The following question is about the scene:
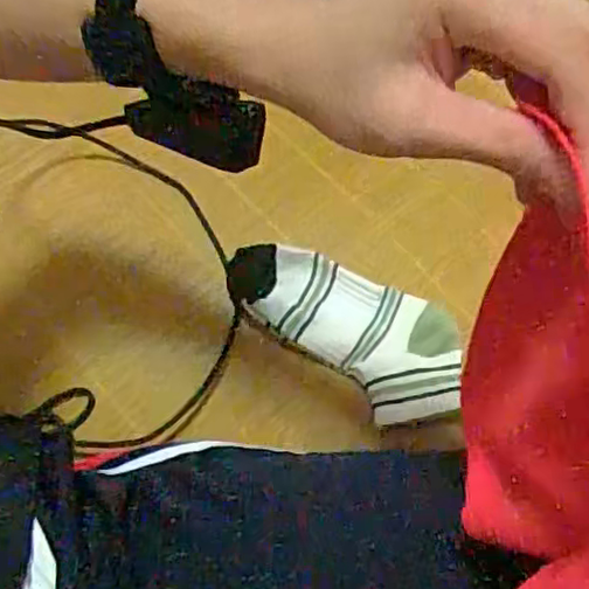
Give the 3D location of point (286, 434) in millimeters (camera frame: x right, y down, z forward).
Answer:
(-5, 110, 583)

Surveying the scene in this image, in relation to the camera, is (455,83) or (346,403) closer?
(455,83)

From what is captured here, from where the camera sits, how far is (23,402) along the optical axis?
593 millimetres

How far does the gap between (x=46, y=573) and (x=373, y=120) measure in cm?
32.8

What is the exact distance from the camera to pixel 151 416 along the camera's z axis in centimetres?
59.0

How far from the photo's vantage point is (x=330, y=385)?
586 millimetres

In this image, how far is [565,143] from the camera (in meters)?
0.23

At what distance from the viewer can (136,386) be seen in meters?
0.60

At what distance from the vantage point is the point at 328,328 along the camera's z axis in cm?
59.5

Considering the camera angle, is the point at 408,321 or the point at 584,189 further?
the point at 408,321

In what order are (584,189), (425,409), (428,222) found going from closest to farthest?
1. (584,189)
2. (425,409)
3. (428,222)

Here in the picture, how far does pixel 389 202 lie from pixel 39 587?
1.277 feet

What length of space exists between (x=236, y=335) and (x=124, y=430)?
0.11 metres

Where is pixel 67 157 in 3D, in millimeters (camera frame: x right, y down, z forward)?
(-199, -120, 680)

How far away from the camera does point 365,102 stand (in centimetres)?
26.3

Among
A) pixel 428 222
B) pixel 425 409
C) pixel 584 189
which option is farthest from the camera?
pixel 428 222

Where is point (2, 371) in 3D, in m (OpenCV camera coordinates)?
(-0.228, 0.061, 0.603)

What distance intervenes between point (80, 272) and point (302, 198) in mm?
200

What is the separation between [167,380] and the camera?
1.986 feet

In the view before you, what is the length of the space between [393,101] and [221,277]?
399 mm

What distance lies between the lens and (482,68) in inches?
9.59

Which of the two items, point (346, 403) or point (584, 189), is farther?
point (346, 403)

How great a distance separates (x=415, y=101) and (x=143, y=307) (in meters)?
0.43
